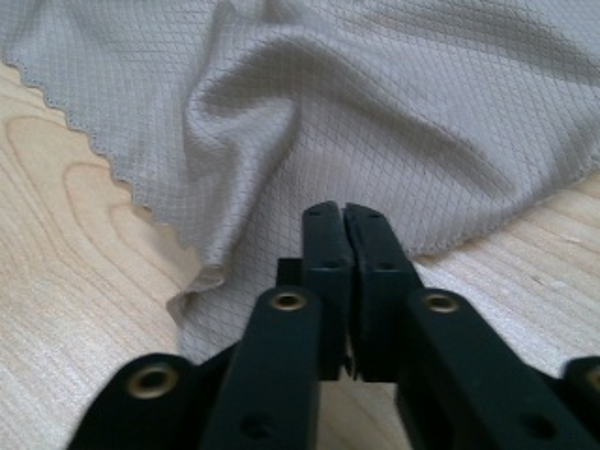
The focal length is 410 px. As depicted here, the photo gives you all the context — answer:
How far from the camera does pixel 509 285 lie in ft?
0.360

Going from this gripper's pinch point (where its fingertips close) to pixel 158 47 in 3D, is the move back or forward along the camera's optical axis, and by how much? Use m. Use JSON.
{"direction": "forward", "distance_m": 0.029}

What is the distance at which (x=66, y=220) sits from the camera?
0.120m

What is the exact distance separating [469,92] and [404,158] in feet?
0.108

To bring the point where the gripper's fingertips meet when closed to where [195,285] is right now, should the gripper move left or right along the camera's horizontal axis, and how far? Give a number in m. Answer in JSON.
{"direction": "left", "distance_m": 0.035}

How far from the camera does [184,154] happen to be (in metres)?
0.113

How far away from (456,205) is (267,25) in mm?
82

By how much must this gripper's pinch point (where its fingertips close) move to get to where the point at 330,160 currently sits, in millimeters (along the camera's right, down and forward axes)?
(-2, -25, 2)

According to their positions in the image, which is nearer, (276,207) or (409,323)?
(409,323)

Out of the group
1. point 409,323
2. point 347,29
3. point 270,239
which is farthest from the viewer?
point 347,29

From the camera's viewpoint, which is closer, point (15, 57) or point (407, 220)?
point (407, 220)

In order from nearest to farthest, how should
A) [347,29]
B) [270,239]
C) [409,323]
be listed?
1. [409,323]
2. [270,239]
3. [347,29]

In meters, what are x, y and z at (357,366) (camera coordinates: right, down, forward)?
(0.011, 0.027, 0.077)

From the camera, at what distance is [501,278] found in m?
0.111

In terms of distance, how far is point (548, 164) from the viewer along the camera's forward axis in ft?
0.351

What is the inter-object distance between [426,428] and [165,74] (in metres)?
0.122

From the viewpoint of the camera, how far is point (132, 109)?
13.5cm

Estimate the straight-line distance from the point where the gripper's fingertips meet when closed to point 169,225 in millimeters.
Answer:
49

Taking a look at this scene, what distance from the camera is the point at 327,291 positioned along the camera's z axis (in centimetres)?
7.5

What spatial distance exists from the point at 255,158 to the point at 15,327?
0.077 metres

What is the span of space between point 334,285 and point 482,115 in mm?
76

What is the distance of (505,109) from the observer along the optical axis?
0.118 metres

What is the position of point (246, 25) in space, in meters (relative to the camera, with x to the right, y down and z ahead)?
(-0.017, -0.064, 0.131)

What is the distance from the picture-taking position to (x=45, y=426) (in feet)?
0.322

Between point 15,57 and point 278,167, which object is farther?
point 15,57

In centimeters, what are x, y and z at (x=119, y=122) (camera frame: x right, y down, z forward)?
(-5.9, -3.3, 13.3)
